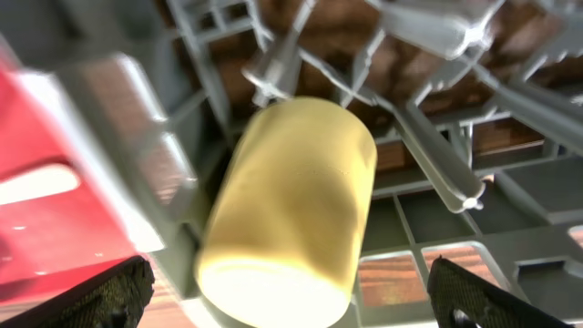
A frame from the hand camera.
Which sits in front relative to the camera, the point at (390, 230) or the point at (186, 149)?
the point at (186, 149)

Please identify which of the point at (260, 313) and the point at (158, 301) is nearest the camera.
the point at (260, 313)

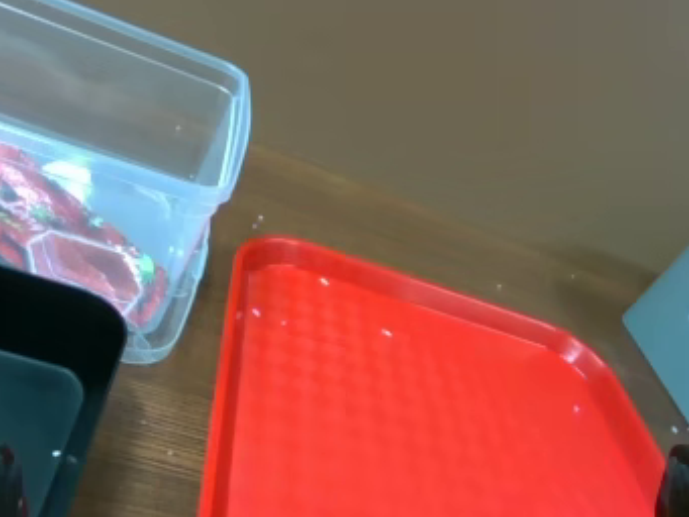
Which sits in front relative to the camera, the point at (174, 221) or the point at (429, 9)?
the point at (174, 221)

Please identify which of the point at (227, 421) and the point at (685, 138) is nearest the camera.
the point at (227, 421)

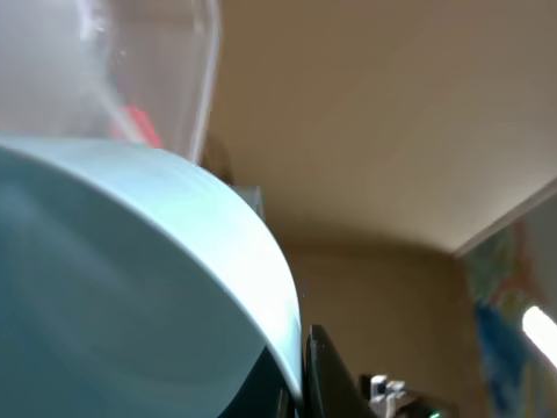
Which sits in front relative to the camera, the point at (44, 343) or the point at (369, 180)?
the point at (44, 343)

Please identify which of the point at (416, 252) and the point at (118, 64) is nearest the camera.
the point at (118, 64)

